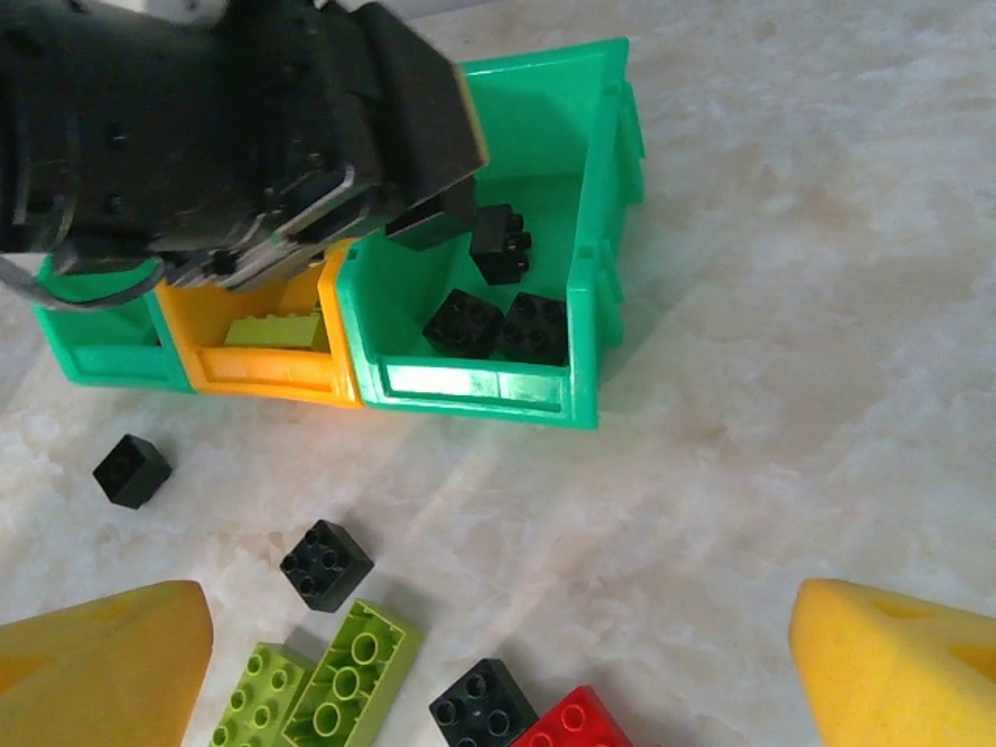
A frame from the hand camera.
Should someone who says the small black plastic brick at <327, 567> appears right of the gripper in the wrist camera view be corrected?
yes
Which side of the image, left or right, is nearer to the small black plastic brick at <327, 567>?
left
